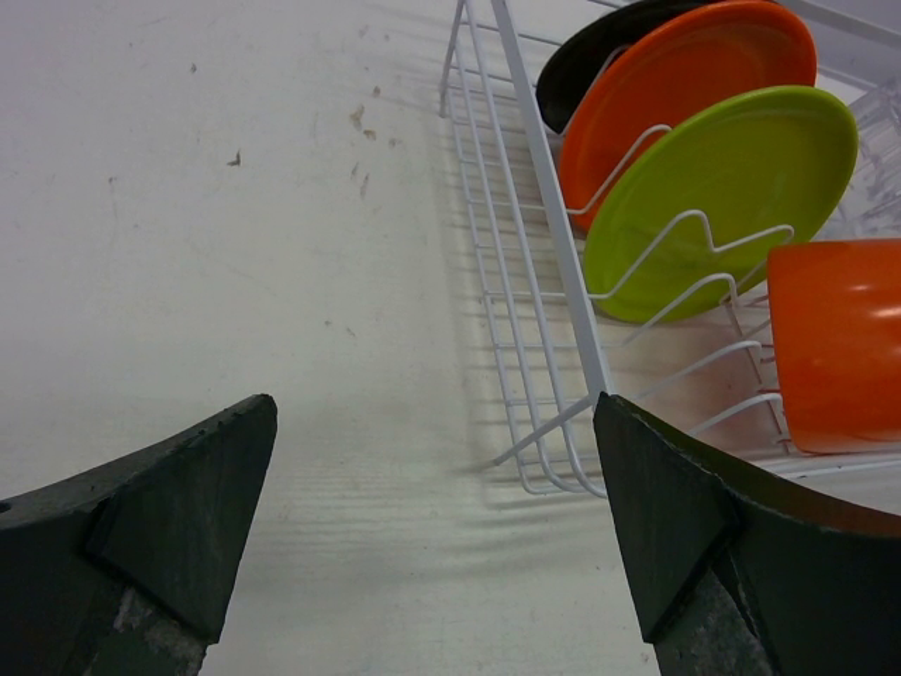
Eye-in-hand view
With pixel x growing to the right, is the orange cup's x-coordinate larger or smaller than the gripper's in the camera image? -> larger
If the photo were flipped horizontally, which side would the orange cup be on, left or right? -> left
For the part of the lime green plate located at <762, 161> to be deleted by the crop, which half of the frame should be trimmed off, right or left? -> right
